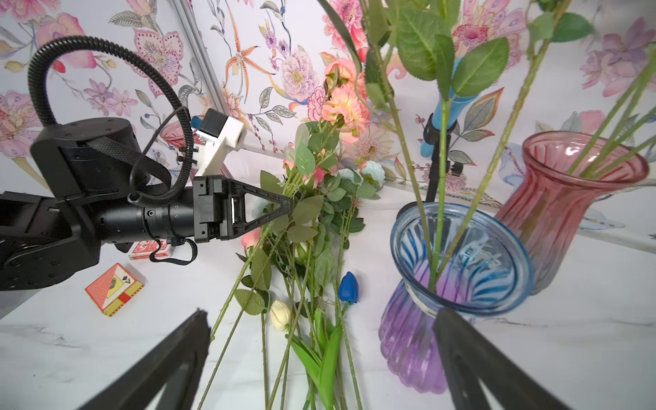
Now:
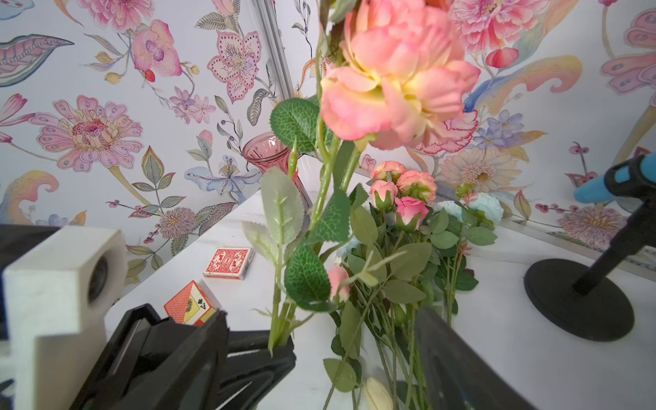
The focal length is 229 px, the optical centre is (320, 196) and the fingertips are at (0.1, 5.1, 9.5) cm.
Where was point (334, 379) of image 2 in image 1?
[244, 305]
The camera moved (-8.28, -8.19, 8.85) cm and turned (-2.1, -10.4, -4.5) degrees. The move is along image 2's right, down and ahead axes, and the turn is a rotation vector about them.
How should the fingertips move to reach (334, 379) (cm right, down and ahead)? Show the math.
In image 1: (244, 305)
Lens distortion: small
Without the rotation = (244, 305) rotated by (2.1, 10.4, 4.5) degrees = (281, 286)
Parallax in y = 286 - 379 = -93 px
Pixels from centre = 286 - 196 = 90 px
Depth = (focal length · move down - pixels from centre · move ahead) / parallax = (229 · (-8.19) - 90 · 8.85) / (-93) = (-1875.51 - 796.5) / (-93) = -2672.01 / (-93) = 28.7 cm
Right of the camera ≈ 1.8 cm
Down from the camera ≈ 21.3 cm
From the fingertips = (right, down, depth) - fingertips = (1.8, 21.3, 28.7) - (0.1, 5.1, 9.5) = (1.7, 16.2, 19.2) cm
Between the fingers? no
